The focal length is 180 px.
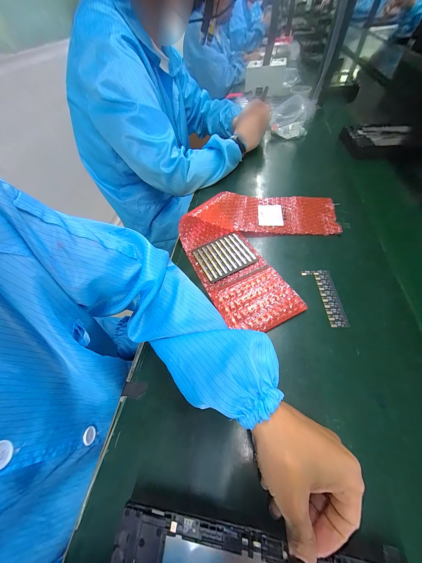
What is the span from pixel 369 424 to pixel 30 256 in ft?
1.242

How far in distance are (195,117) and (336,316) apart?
778 millimetres

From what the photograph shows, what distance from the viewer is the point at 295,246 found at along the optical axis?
34.3 cm

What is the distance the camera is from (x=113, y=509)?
0.186 m

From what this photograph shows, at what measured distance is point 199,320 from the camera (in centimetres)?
20.9

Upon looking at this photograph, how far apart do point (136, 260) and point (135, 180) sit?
1.477ft

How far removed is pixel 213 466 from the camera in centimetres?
20.1

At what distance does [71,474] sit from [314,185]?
0.678 m

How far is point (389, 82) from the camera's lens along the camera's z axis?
1.185 meters

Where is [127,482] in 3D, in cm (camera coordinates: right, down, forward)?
(-9.1, 21.7, 19.9)

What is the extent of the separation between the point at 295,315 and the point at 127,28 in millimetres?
628

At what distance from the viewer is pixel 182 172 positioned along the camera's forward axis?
43.7 centimetres

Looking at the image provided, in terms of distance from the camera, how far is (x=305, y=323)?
270 mm

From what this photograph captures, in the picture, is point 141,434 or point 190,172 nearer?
point 141,434

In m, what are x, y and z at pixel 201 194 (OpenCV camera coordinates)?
(-0.025, -0.224, 0.474)

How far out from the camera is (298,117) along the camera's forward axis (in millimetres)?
546

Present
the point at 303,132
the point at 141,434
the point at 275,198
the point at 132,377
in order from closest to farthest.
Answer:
the point at 141,434, the point at 132,377, the point at 275,198, the point at 303,132

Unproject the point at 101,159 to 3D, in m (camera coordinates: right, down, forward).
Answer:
(-0.312, -0.347, 0.523)

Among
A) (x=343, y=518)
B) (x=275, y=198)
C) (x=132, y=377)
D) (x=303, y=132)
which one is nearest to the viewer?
(x=343, y=518)

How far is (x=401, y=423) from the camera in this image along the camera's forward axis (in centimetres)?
20.0

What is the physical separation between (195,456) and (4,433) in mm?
180

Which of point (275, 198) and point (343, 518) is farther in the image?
point (275, 198)
